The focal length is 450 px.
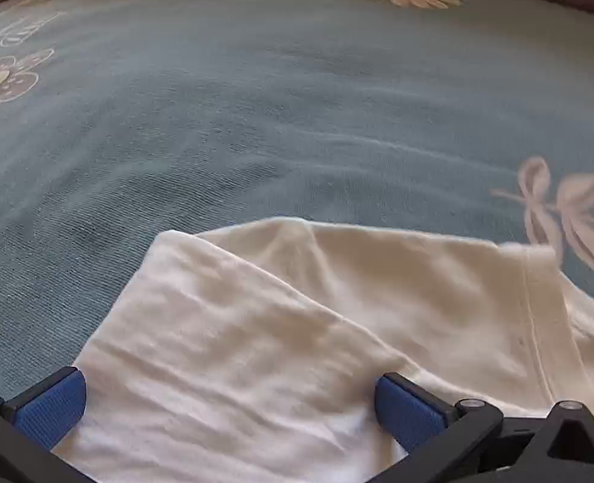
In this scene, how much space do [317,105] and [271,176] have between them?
76 millimetres

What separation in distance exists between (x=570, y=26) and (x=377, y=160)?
38.4 centimetres

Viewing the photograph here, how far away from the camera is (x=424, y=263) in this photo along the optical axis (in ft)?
0.592

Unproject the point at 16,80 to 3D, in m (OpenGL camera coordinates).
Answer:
(-0.287, 0.177, -0.385)

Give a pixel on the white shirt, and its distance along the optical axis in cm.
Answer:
[246,374], 15.3 cm

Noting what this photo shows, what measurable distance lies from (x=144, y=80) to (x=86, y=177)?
0.400ft

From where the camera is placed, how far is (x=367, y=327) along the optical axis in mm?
165

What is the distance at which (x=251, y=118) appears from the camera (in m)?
0.275

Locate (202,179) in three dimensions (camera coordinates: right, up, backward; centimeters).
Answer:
(-5.0, 3.3, -23.6)

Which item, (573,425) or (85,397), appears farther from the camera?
(85,397)

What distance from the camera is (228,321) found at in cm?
16.8

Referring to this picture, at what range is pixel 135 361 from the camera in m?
0.155

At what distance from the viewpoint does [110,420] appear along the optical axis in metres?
0.139

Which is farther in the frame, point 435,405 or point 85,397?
point 85,397

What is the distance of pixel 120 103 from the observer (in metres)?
0.302

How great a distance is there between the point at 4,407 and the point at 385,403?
108 millimetres

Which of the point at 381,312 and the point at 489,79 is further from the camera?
the point at 489,79

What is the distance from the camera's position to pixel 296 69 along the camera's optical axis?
1.044 feet
